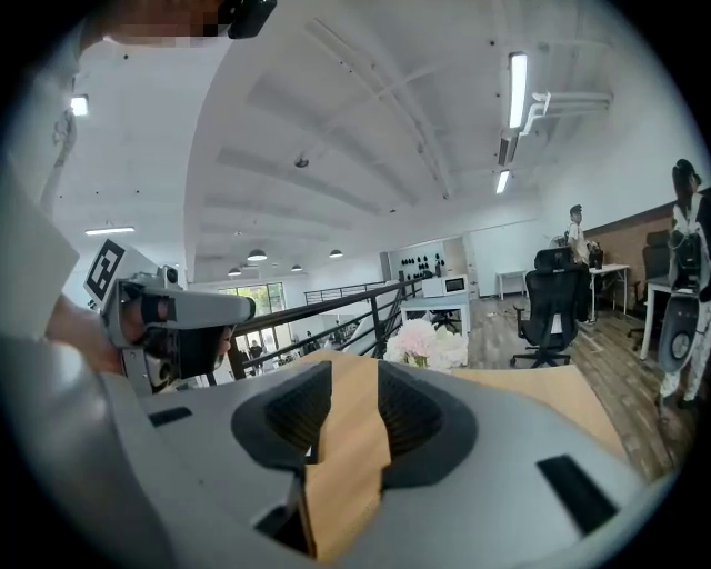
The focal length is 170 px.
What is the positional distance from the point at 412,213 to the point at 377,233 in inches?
59.25

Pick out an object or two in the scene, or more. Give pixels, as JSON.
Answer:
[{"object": "flowers", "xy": [428, 343]}]

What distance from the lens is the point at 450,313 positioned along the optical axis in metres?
2.805

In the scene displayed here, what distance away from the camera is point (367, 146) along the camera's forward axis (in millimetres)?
2491

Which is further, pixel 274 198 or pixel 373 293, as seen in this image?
pixel 274 198

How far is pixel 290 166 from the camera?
2770 mm

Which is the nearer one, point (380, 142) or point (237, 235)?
point (380, 142)

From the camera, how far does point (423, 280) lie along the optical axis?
2.185 m

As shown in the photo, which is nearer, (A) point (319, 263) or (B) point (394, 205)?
(B) point (394, 205)

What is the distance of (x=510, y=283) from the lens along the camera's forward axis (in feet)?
11.787

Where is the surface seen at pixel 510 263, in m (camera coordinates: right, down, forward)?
(4.230, -0.522, 3.599)

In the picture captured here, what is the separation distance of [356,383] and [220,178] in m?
4.034

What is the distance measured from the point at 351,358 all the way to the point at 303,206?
15.414 feet

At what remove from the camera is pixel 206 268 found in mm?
5382

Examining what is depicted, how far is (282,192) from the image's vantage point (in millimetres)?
3587

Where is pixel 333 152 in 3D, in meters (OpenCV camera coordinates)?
(-0.393, -2.402, 2.629)

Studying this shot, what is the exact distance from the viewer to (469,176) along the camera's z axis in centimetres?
336.5

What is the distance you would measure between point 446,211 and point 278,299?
7.823 m
